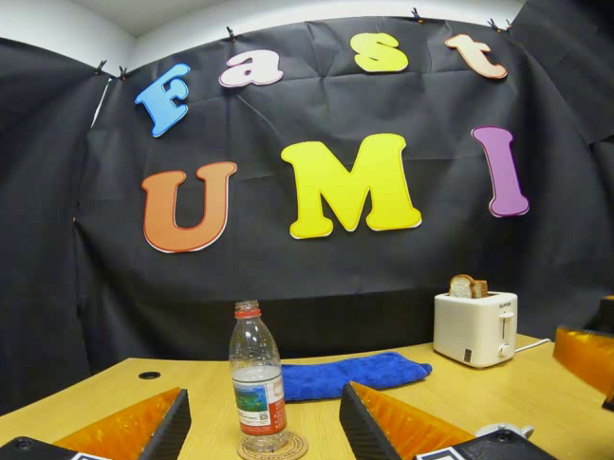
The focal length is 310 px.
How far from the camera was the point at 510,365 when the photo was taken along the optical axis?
0.43 metres

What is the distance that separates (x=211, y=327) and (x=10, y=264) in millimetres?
588

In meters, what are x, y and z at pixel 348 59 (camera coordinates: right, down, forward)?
(0.158, -0.650, 0.857)

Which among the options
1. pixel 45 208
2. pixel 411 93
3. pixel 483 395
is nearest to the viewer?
pixel 483 395

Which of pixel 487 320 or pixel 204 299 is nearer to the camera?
pixel 487 320

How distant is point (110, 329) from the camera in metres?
0.67

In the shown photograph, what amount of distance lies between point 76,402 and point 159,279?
1.373 ft

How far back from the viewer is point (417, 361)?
0.54 metres

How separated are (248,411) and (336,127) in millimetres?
768

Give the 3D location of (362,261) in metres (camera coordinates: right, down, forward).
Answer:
(0.130, 0.081, 0.700)

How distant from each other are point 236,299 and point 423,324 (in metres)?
0.47

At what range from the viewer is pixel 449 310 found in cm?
55.7

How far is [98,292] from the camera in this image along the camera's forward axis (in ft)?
2.25

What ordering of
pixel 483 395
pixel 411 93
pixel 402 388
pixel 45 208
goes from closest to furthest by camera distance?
pixel 483 395 < pixel 402 388 < pixel 45 208 < pixel 411 93

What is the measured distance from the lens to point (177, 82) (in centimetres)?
90.4

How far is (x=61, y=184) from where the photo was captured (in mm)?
700

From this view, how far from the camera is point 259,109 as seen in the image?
827 mm

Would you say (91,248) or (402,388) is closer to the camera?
(402,388)

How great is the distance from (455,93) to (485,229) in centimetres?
49.9

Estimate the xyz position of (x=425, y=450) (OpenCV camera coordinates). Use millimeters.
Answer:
(47, 85, 74)

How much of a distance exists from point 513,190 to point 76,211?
130.4 cm

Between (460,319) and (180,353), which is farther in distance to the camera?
(180,353)

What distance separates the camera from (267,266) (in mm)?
696
